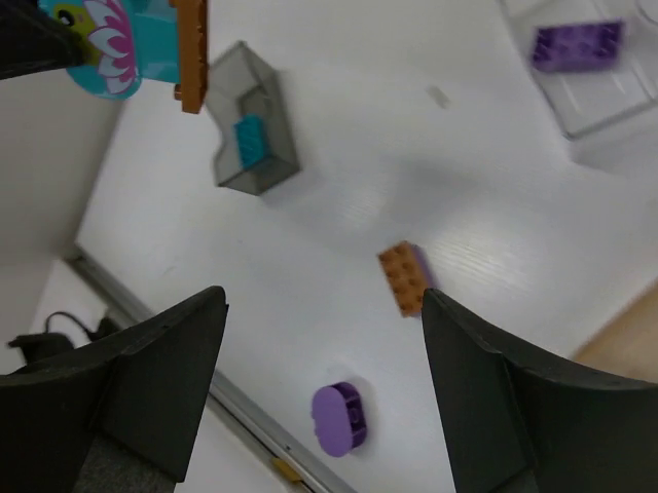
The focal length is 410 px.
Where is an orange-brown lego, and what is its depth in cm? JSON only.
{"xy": [401, 264], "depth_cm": 36.3}
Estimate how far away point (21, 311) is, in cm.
71.3
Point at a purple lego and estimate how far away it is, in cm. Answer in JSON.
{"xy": [574, 46], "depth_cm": 31.9}
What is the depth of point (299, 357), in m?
0.44
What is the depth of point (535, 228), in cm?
33.7
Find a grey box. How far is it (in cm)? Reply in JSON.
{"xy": [243, 84], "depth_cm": 52.2}
